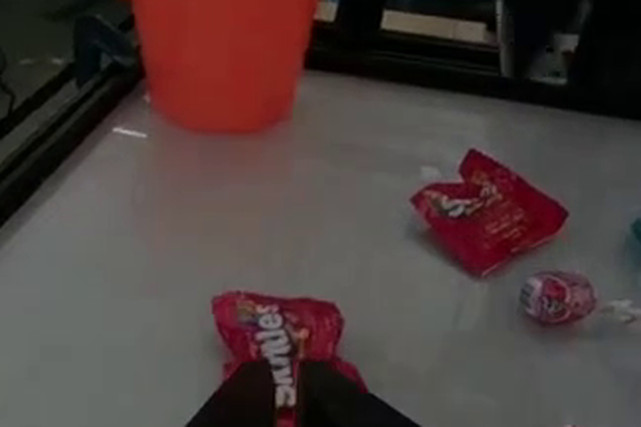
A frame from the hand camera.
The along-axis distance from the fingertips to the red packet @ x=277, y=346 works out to 15.7 centimeters.
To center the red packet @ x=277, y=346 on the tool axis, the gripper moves 0.8 centimeters to the right and 6.7 centimeters down.
